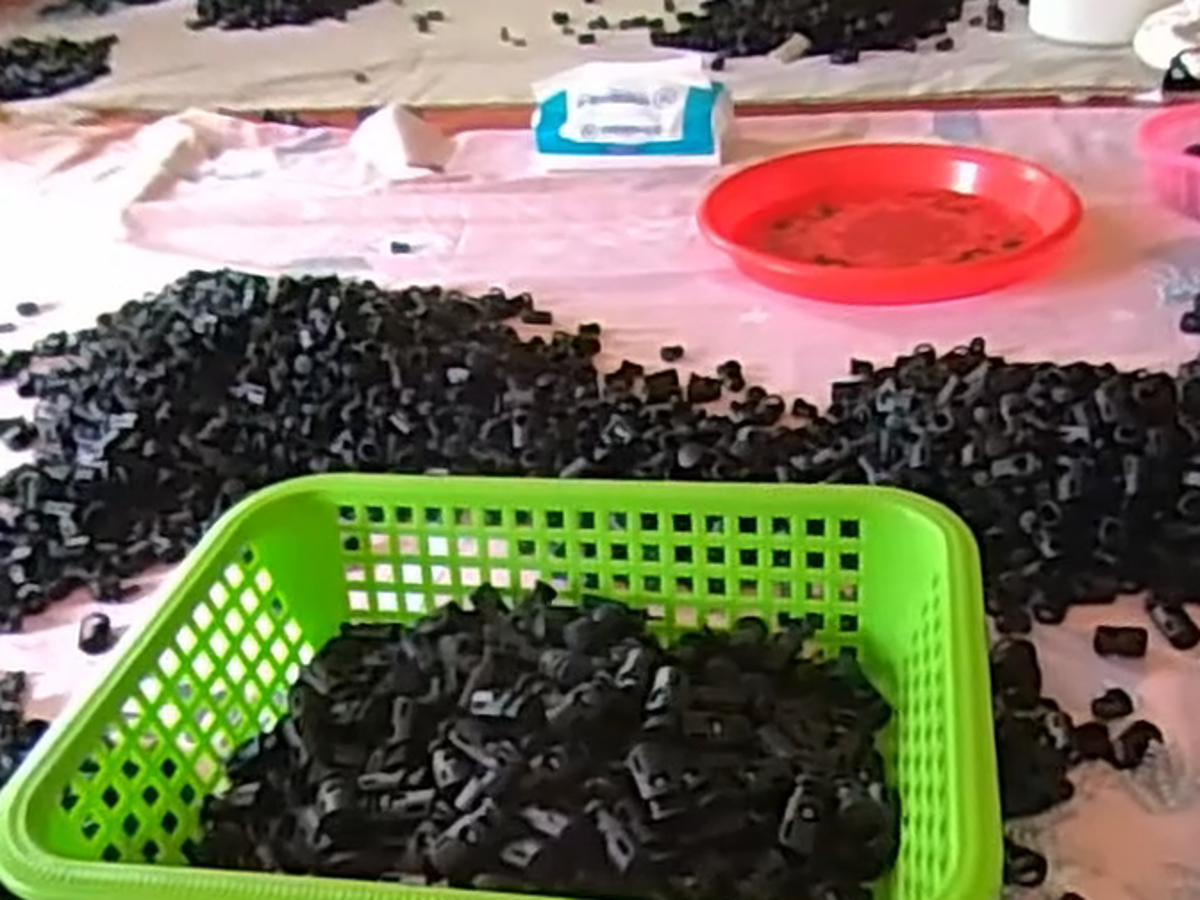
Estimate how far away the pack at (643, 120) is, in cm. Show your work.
Edge pixels: (531, 116), (732, 109)
True size ≈ 16.9 cm
Size in the image = √((732 − 531)² + (116 − 109)²) = 201 px
Focal length ≈ 1260 px
Distance from the camera = focal length × true size / size in the image = 1260 × 16.9 / 201 = 105.9 cm
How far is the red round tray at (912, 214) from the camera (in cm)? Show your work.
Edge pixels: (697, 223), (1080, 223)
True size ≈ 27.3 cm
Size in the image = 1080 − 697 = 383 px
Distance from the camera = focal length × true size / size in the image = 1260 × 27.3 / 383 = 89.8 cm
